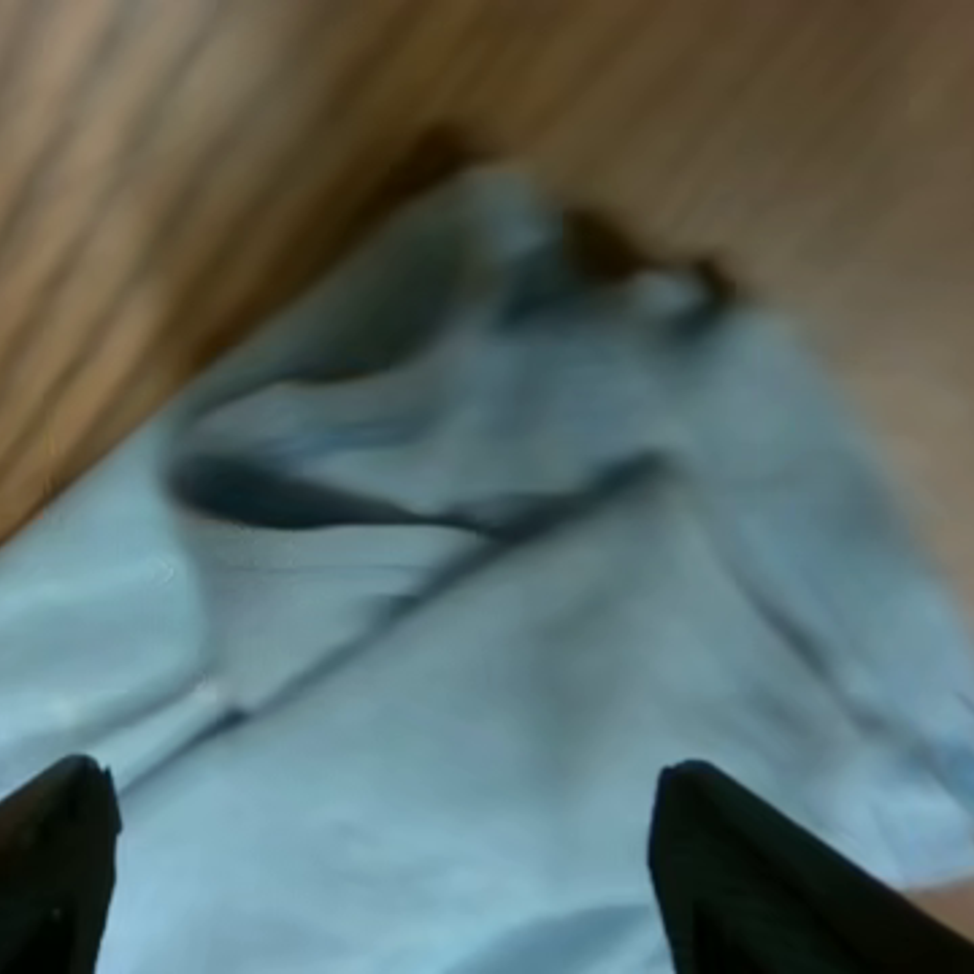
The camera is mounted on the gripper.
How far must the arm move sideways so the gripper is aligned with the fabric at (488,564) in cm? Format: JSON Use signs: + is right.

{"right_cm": 1.8}

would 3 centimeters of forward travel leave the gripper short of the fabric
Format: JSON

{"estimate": true}

